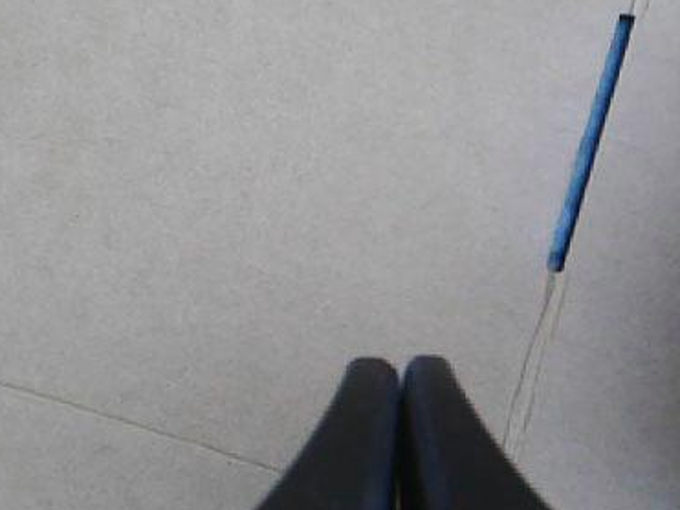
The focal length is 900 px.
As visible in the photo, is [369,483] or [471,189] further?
[471,189]

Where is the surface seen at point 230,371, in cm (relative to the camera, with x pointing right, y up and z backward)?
(-2.4, -2.6, -20.7)

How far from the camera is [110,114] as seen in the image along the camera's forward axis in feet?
0.688

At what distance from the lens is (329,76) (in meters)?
0.206

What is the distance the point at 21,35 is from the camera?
0.693ft

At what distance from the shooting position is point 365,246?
0.205 m

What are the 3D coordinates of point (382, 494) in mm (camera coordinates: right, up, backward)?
(4, -22, -87)

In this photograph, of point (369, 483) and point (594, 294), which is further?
point (594, 294)

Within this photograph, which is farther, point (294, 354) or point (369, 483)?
point (294, 354)

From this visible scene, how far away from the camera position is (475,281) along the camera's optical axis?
0.667 feet

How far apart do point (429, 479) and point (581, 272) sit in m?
0.122

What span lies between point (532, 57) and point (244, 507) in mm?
119

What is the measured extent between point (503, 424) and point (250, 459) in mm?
57

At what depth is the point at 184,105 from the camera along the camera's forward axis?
0.684 feet

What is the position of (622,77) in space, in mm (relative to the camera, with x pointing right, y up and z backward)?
(64, 40, -201)

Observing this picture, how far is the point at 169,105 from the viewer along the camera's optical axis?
0.209 meters

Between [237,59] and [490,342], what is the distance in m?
0.086

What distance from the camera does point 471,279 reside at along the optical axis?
0.203m

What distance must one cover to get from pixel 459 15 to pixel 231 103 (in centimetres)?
5.6

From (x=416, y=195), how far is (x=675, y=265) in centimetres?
6.0

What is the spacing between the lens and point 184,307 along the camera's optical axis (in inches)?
8.19
